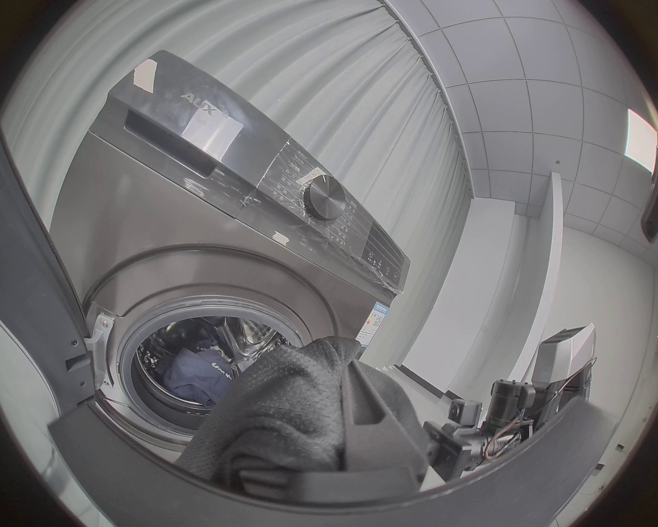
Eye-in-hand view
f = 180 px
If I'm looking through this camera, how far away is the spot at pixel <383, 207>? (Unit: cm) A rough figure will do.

111 centimeters

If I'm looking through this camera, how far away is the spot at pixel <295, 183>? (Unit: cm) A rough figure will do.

20 centimeters

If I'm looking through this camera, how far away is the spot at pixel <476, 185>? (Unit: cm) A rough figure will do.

216 centimeters

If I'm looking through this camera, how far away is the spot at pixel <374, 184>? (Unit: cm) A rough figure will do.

101 centimeters

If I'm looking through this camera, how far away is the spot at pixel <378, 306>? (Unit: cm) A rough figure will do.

38 centimeters

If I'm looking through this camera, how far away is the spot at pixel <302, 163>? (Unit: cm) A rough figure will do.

20 centimeters

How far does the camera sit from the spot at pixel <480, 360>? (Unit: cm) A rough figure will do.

163 centimeters

